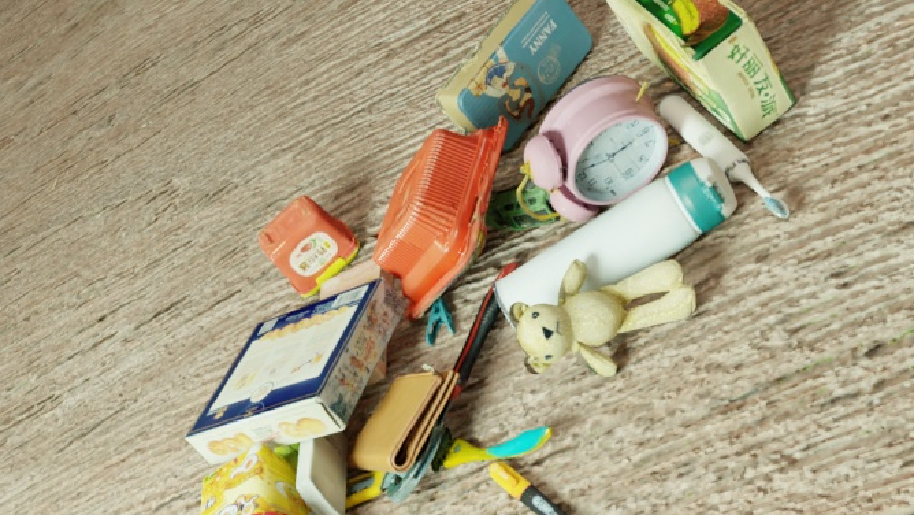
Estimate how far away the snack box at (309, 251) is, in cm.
141.3
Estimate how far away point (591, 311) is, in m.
1.032
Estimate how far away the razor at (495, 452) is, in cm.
109.4
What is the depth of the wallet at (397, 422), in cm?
115.1
